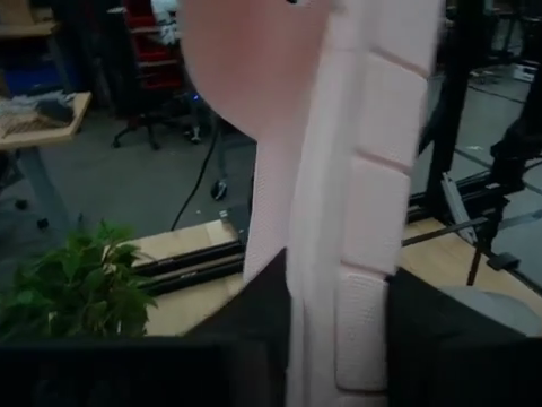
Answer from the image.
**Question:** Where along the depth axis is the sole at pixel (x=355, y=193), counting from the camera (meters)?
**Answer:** 0.08 m.

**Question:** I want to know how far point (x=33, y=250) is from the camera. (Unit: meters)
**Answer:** 2.23 m.

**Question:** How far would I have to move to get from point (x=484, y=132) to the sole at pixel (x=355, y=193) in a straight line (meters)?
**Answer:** 4.03 m.

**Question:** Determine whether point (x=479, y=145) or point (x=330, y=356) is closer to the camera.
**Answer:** Point (x=330, y=356).

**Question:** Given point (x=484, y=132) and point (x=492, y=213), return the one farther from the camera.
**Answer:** Point (x=484, y=132).

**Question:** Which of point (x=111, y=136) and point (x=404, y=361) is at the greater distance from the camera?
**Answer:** Point (x=111, y=136).

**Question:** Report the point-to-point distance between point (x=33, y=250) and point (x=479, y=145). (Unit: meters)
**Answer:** 3.56 m.

